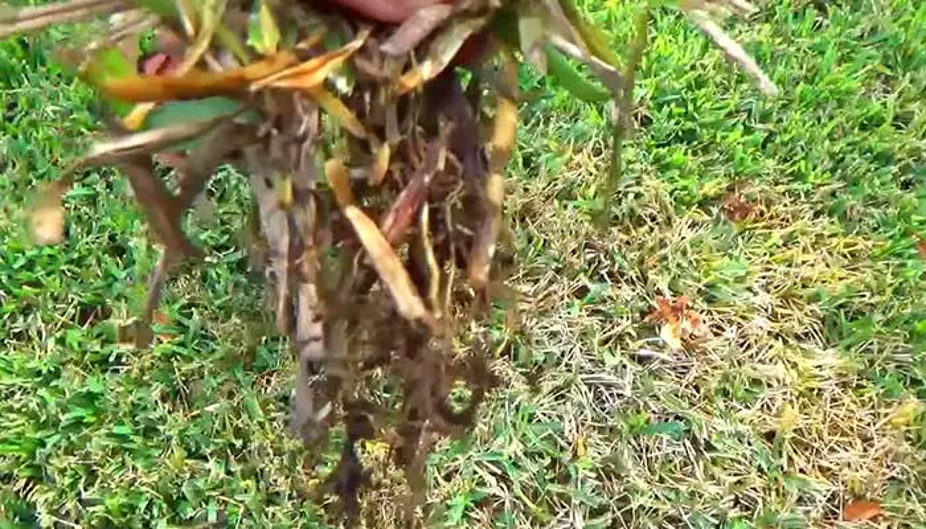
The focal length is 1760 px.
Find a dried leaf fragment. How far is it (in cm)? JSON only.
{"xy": [195, 82], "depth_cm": 39.0}
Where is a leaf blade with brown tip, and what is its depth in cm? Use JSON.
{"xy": [377, 247], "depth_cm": 41.7}
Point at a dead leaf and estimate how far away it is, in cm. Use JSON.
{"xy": [495, 179], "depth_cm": 43.7}
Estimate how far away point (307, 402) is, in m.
0.477
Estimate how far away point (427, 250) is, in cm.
43.4
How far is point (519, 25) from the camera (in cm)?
41.3
